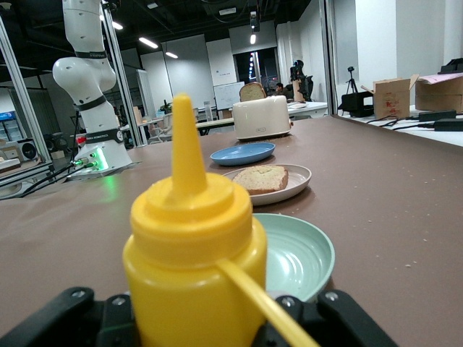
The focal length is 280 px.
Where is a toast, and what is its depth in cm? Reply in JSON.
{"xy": [262, 178], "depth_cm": 54.2}
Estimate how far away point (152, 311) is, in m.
0.085
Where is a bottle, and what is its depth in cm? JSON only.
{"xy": [193, 222], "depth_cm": 8.2}
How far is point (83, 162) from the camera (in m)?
1.000
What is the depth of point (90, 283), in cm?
32.5
